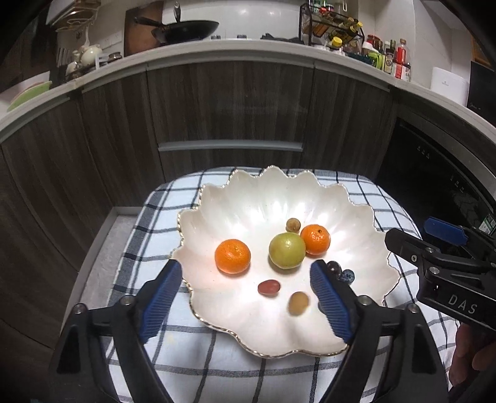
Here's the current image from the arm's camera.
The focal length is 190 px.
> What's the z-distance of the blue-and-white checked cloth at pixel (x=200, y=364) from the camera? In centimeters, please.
approximately 15.1 centimeters
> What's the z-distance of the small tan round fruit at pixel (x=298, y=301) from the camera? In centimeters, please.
approximately 19.5 centimeters
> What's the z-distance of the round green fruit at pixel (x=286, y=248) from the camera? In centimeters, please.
approximately 21.8 centimeters
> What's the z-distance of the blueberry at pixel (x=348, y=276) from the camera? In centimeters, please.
approximately 21.3 centimeters
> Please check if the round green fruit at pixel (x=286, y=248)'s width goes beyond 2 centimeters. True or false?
true
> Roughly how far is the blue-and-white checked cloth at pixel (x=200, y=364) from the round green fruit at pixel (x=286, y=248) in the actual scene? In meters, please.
approximately 0.169 meters
